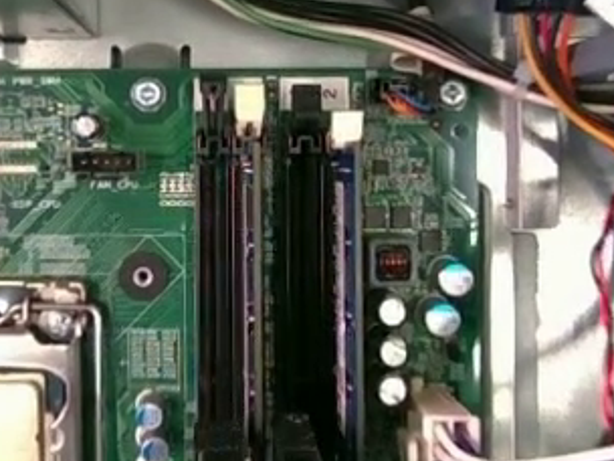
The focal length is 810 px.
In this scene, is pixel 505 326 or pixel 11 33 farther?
pixel 505 326

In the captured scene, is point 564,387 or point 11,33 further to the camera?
point 564,387

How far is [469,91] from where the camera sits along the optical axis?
19.5 cm

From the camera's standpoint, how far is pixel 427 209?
195mm

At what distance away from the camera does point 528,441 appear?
21.7cm

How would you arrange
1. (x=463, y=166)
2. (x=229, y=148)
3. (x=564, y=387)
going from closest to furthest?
(x=229, y=148) < (x=463, y=166) < (x=564, y=387)

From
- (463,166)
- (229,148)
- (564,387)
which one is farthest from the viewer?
(564,387)

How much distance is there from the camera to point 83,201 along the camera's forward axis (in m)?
0.19

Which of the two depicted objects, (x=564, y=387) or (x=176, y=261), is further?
(x=564, y=387)

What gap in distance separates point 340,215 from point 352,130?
19 millimetres

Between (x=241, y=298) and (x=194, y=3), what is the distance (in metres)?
0.07

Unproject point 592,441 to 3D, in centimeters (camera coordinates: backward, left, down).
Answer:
(-22.0, -7.2, 5.3)

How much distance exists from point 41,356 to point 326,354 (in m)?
0.07

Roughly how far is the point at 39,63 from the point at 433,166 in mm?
98

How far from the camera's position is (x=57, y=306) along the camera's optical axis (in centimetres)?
18.6

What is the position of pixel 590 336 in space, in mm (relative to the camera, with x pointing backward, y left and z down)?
(-217, -71, 26)

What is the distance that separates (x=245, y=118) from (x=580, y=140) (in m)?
0.09

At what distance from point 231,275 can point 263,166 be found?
2.5 cm

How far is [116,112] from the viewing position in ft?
0.61

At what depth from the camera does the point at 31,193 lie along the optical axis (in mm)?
185

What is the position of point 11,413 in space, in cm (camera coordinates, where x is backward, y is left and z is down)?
(-18.3, 6.8, 4.2)

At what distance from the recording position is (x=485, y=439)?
0.706 feet

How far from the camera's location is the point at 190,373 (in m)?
0.19
